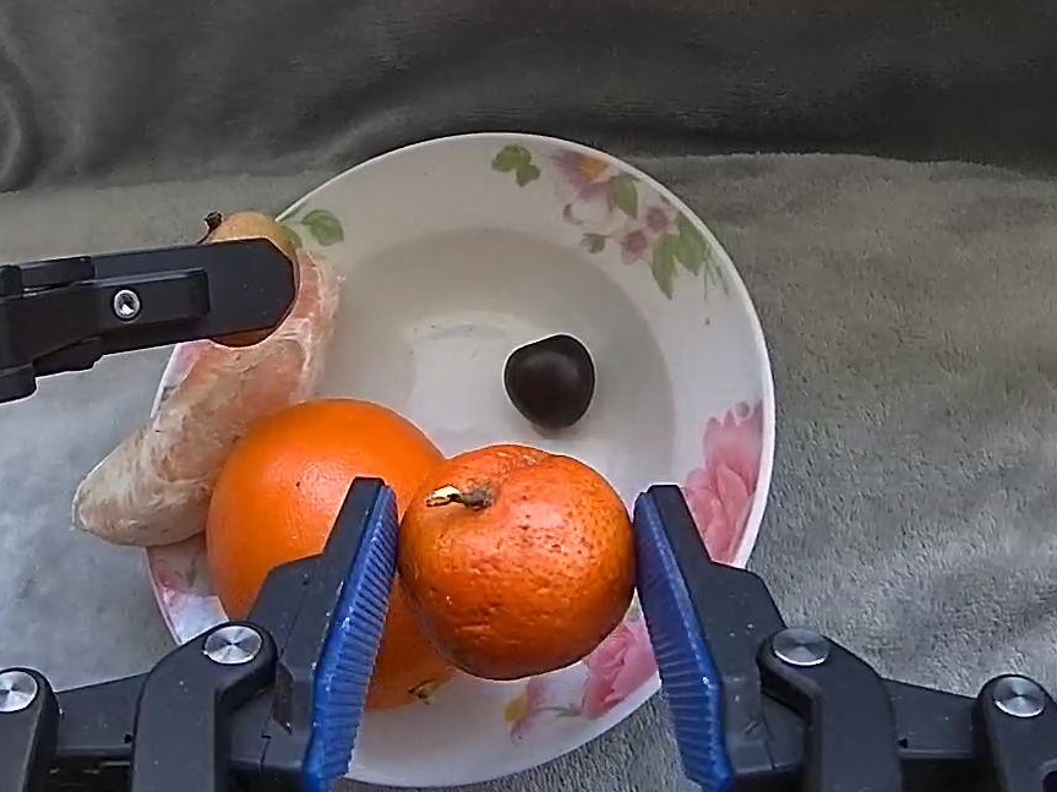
**What's the grasp width for the large orange @ [518, 552]?**
roughly 35 mm

**Which one's nearer, the large orange @ [518, 552] or the floral white plate?**
the large orange

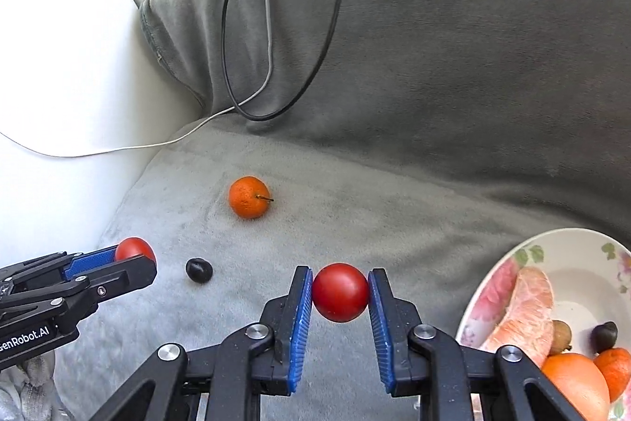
**What's the grasp width for the small red tomato @ [341, 287]?**
roughly 24 mm

